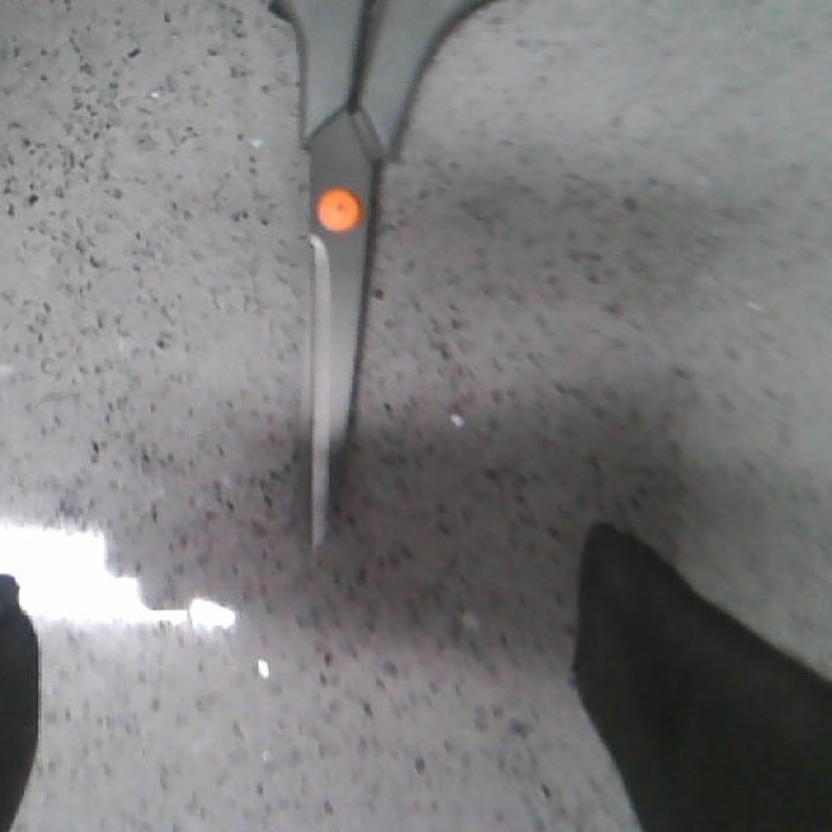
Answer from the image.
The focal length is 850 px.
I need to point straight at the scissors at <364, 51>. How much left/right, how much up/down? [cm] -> right: 1.3 cm; up: 7.6 cm
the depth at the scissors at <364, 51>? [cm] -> 20.7 cm
